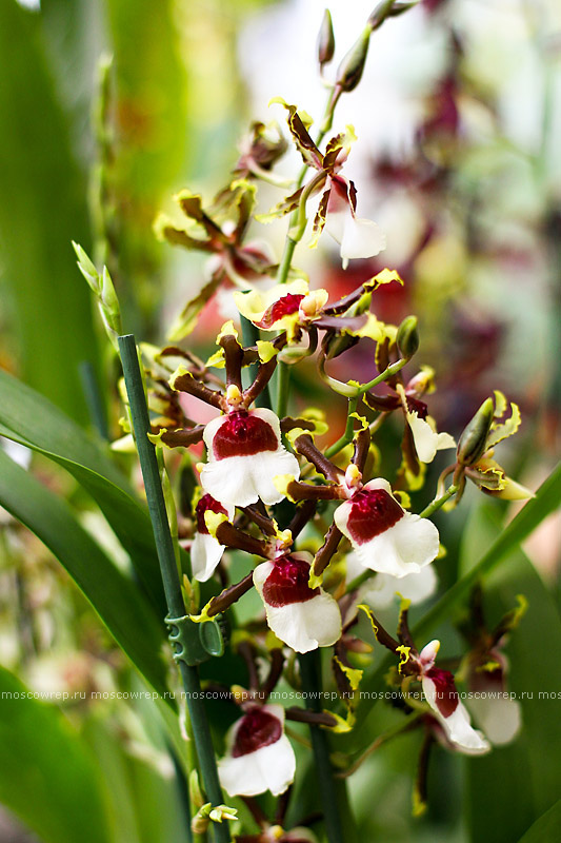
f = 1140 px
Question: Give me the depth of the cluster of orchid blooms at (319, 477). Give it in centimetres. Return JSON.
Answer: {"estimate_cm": 34.9}

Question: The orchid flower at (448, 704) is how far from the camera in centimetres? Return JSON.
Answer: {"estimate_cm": 33.0}

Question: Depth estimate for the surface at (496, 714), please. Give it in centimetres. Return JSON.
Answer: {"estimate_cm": 38.4}

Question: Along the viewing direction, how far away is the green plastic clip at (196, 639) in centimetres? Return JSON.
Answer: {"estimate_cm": 33.3}

